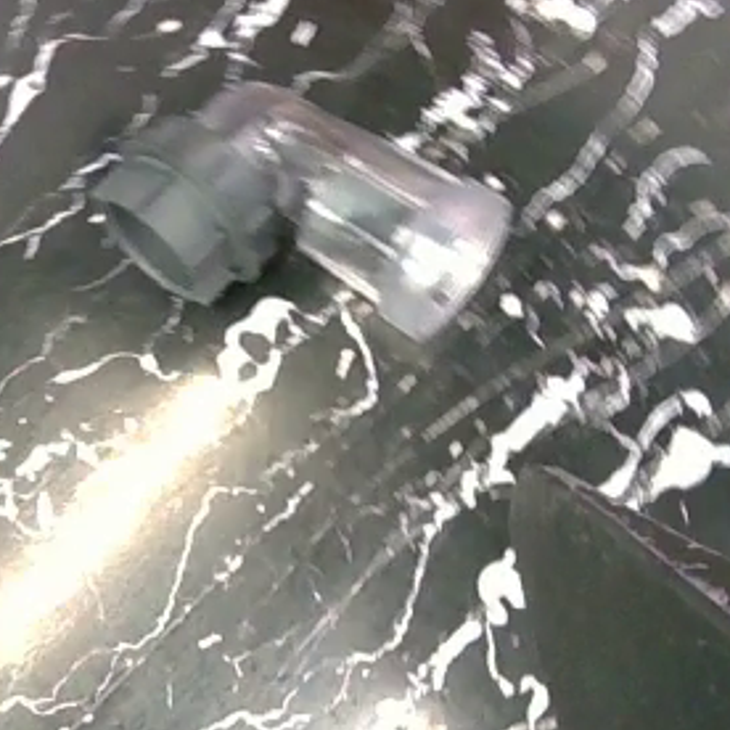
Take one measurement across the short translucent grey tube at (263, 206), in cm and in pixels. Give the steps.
Physical span: about 13.1 cm
Endpoints: (130, 143), (467, 303)
Apparent span = sqrt((467 - 130)^2 + (303 - 143)^2) = 373 px
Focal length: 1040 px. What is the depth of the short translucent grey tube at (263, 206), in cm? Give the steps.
Depth = focal length * physical span / apparent span = 1040 * 13.1 / 373 = 36.5 cm
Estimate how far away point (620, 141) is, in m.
0.384
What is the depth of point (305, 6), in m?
0.428
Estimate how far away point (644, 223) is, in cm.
37.5
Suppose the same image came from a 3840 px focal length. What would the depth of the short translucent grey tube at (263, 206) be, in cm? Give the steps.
Depth = focal length * physical span / apparent span = 3840 * 13.1 / 373 = 134.9 cm
